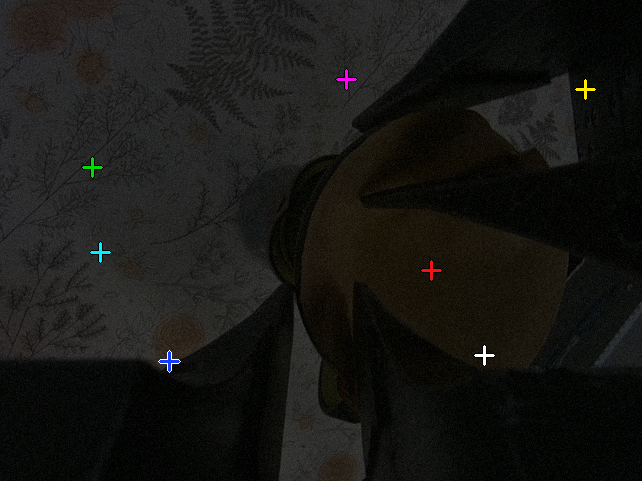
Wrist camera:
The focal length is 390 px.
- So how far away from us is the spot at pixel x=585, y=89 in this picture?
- Depth: 12.6cm.
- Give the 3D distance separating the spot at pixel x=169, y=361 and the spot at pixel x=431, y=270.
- I'd say 24.1cm.
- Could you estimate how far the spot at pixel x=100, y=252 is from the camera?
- Roughly 29.0cm from the viewpoint.
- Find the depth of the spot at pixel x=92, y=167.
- Roughly 28.2cm from the viewpoint.
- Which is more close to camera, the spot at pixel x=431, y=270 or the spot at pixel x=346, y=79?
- Pretty sure it's the spot at pixel x=431, y=270.
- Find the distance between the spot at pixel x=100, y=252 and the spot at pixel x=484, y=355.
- 27.1cm or so.
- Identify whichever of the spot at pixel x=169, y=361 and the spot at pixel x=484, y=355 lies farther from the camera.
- The spot at pixel x=169, y=361 is further.
